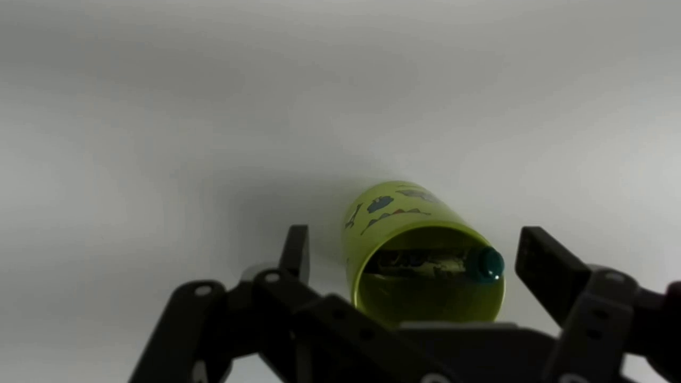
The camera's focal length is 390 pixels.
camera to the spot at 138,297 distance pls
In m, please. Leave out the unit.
0.298
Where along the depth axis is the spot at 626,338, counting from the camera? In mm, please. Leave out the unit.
85
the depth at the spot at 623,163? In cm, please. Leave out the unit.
29.8
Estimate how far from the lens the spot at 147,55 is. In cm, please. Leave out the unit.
25.4
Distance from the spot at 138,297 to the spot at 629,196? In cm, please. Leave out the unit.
38.8
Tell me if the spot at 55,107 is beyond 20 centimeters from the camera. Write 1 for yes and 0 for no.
1
